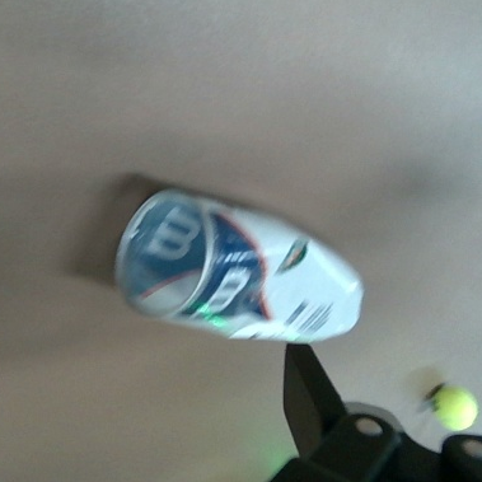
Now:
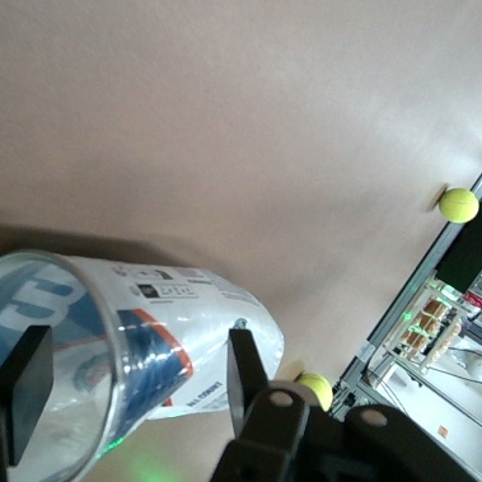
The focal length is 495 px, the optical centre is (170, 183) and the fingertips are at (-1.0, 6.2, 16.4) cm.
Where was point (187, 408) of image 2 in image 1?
[285, 328]
